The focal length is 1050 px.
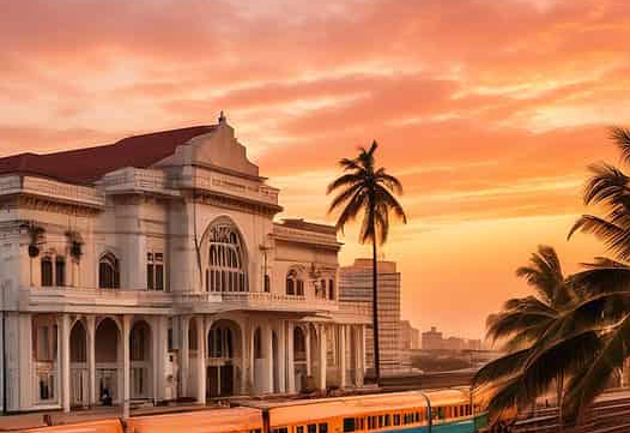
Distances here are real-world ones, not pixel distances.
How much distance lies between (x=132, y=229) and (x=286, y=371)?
14.7 meters

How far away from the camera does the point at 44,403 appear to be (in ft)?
199

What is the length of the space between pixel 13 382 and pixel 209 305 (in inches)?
486

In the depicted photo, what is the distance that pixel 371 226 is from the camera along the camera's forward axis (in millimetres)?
72802

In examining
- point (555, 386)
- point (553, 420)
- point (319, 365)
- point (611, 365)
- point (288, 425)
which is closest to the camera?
point (611, 365)

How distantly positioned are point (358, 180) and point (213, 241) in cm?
1080

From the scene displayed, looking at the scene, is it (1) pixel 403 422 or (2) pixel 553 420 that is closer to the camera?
(1) pixel 403 422

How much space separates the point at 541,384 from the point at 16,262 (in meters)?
48.5

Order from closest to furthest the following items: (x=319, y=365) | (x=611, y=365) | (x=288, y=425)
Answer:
(x=611, y=365)
(x=288, y=425)
(x=319, y=365)

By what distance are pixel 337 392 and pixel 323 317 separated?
33.4 feet

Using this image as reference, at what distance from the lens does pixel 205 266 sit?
6869 cm

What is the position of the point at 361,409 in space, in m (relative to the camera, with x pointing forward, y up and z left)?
(41.75, -7.71, -1.83)

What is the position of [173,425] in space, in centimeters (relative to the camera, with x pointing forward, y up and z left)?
(3379, -667, 453)

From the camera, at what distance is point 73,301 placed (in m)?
59.5

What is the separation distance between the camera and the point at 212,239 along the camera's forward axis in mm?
69784

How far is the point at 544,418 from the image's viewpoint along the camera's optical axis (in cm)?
6064

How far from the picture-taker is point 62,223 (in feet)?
209

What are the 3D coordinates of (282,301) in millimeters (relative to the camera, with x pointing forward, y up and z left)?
(68815, -5548, 2131)

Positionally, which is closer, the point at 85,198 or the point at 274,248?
the point at 85,198

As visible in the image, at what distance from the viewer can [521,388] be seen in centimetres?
1633

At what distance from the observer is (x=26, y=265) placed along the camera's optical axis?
60.8 m

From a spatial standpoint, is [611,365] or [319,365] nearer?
[611,365]

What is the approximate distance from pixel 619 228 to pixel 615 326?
5.61 ft
